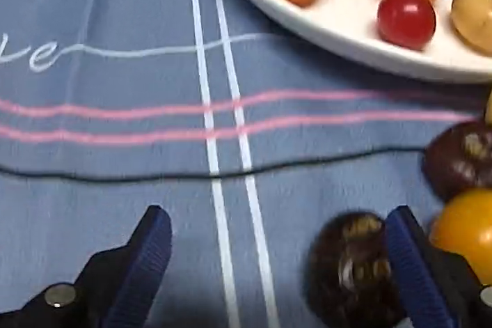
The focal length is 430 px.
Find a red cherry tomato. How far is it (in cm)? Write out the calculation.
Pixel: (406, 13)
Opposite edges: (377, 8), (435, 27)
Span in pixels = √((435 - 377)² + (27 - 8)²) = 61 px
Physical span ≈ 3.1 cm
Distance from the camera = focal length × physical span / span in pixels = 430 × 3.1 / 61 = 21.9 cm
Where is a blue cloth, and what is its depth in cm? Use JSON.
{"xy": [76, 32], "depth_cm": 20.6}
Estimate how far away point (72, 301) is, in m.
0.07
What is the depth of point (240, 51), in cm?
20.8
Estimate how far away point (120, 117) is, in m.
0.18
